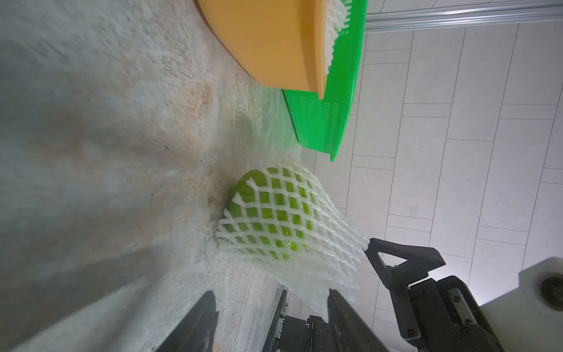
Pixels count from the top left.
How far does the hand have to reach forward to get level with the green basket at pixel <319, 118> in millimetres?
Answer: approx. 266 millimetres
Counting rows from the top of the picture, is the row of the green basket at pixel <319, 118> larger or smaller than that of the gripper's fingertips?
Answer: smaller
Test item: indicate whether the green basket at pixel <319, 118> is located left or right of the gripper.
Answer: right
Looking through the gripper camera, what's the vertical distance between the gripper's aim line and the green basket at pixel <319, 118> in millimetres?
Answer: 35 millimetres up
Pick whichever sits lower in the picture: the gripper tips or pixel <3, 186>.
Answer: the gripper tips
